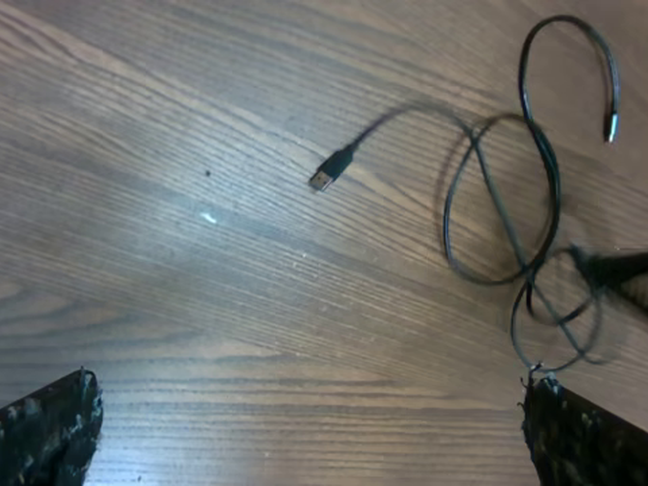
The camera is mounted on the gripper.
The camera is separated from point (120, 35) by 288 mm.
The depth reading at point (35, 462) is 74 mm.
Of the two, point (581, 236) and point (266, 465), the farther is point (581, 236).
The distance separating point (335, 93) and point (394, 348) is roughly 223 mm.
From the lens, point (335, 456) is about 374 mm away.
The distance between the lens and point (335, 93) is 350 mm.
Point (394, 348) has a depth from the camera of 390 mm.
